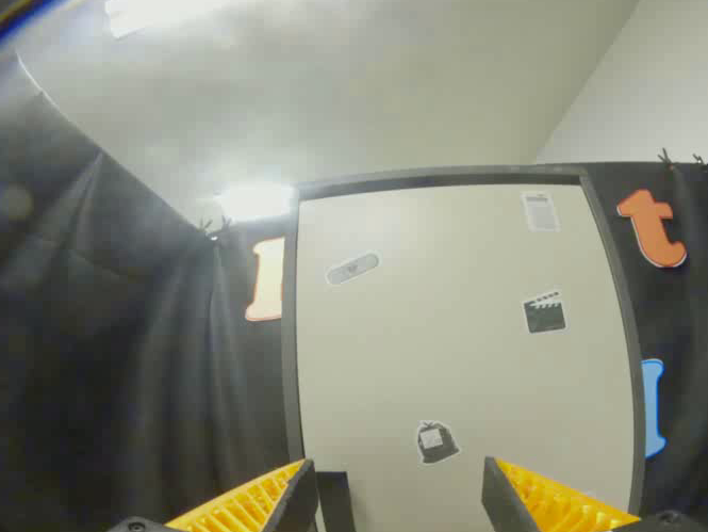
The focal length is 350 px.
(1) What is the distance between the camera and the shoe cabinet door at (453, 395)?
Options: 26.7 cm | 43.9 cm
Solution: 26.7 cm
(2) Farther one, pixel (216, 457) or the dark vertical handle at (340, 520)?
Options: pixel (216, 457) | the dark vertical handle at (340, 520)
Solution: pixel (216, 457)
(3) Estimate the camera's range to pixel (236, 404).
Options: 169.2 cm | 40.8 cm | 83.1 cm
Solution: 83.1 cm
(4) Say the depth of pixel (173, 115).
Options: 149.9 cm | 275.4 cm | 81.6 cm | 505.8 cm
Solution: 149.9 cm
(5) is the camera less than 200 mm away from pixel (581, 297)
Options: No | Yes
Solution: No
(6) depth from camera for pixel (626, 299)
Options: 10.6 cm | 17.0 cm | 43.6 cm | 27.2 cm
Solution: 27.2 cm
